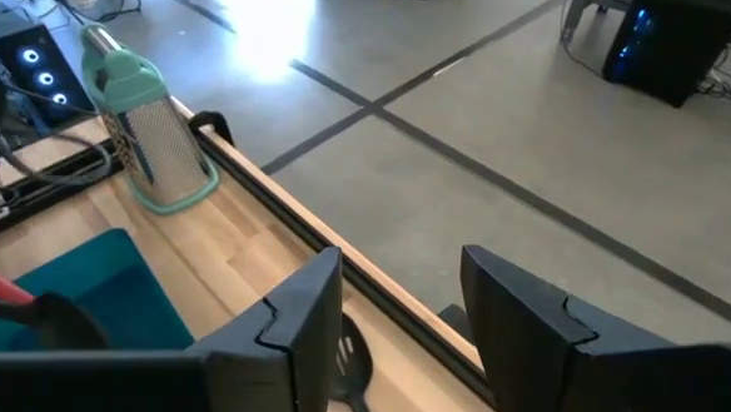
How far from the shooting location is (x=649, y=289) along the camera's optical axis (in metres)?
1.461

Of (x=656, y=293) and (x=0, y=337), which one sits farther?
(x=656, y=293)

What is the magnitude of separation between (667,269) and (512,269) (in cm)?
182.1

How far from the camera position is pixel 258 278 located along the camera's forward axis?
1.801ft

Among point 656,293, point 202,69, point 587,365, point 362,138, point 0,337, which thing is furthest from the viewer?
point 202,69

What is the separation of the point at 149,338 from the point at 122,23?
11.304 feet

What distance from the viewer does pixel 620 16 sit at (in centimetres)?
281.6

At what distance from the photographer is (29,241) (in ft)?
1.966

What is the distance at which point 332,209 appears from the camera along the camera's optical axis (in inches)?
69.38

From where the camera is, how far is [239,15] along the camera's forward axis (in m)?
3.123

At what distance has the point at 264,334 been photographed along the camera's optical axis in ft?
0.204

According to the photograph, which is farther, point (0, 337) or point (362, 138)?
point (362, 138)

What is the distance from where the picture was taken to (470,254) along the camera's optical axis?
102 mm

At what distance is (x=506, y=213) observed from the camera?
171.9 centimetres

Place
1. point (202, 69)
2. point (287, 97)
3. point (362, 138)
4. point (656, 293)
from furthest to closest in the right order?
point (202, 69) > point (287, 97) > point (362, 138) > point (656, 293)

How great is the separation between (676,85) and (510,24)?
1185 mm

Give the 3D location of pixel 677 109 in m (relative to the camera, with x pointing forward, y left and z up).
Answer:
(2.176, -1.714, 0.529)

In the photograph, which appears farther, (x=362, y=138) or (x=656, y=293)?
(x=362, y=138)

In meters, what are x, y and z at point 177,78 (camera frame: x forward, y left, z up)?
(2.523, 1.174, 0.797)

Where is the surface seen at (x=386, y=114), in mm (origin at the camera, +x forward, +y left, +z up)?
(2217, -113, 500)

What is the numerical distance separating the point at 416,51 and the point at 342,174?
1246mm

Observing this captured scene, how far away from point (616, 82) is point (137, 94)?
2.619 m

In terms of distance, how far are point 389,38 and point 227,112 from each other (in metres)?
1.258
